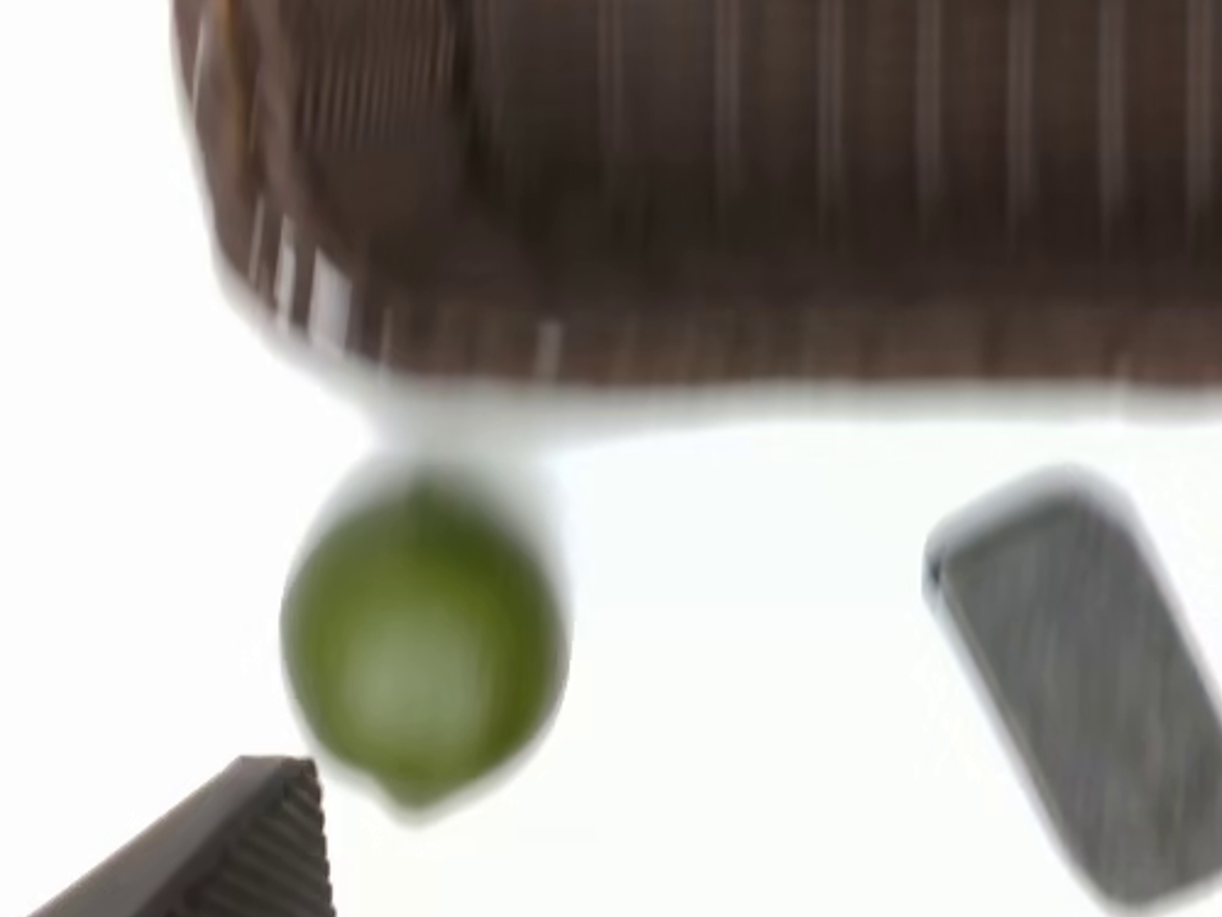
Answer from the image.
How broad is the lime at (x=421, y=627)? I'd say 0.06 meters.
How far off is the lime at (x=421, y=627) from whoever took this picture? Close to 0.29 meters.
